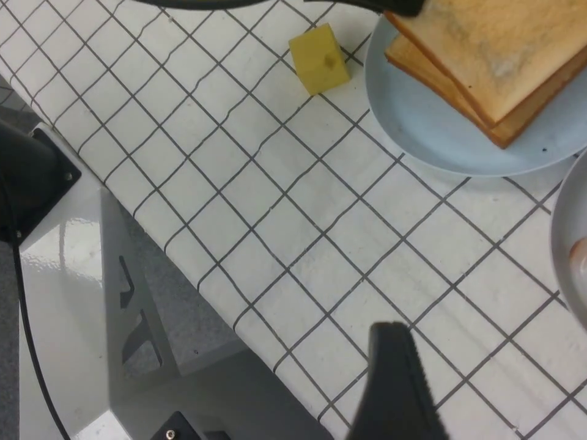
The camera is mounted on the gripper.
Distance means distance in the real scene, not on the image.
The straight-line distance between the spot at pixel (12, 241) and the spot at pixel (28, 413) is 155 millimetres.
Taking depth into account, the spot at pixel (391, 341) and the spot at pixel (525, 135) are 338 millimetres apart.
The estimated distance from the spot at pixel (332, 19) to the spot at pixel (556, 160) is 222 millimetres.
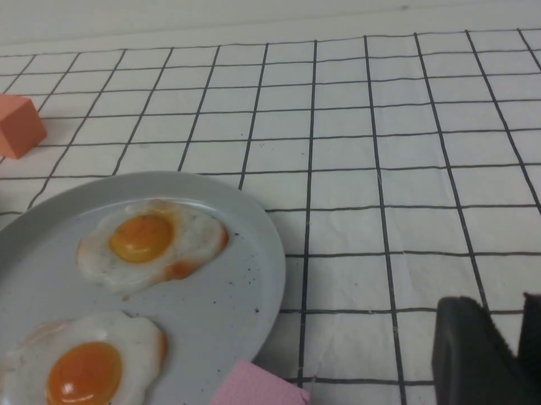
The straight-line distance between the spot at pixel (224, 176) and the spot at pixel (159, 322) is 124 millimetres.
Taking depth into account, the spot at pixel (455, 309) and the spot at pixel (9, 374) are 237 millimetres apart.
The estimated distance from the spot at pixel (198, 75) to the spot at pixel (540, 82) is 294 millimetres.
